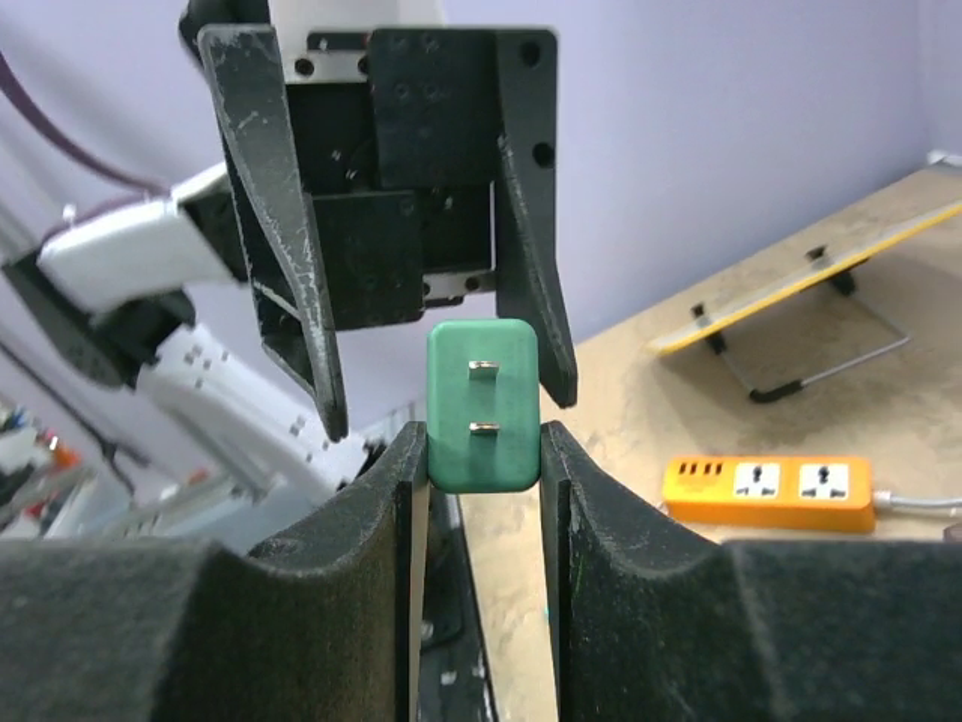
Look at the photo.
Query: If the orange power strip and the seated green adapter were swept rightward together in the camera's view, which of the orange power strip or the seated green adapter would be at the back, liable to be bumped from behind?
[A] the orange power strip
[B] the seated green adapter
Result: B
Query: In a mirrored copy of this image, which would be further left, the seated green adapter or the orange power strip?
[A] the seated green adapter
[B] the orange power strip
Result: B
Query: Suppose a cable pulls the orange power strip and the seated green adapter toward the lens at the same speed. Does the orange power strip arrive first?
[A] no
[B] yes
Result: A
Query: Switching sharp focus from the seated green adapter to the orange power strip, should the focus distance move farther or nearer?
[A] farther
[B] nearer
Result: A
Query: If the image is revealed gradually from the bottom up, which of the orange power strip or the seated green adapter appears first?
[A] the seated green adapter
[B] the orange power strip
Result: B
Query: A caption banner slides in from one edge of the photo. From which edge, bottom or top, must it come to cover the seated green adapter before the orange power strip?
[A] bottom
[B] top
Result: B
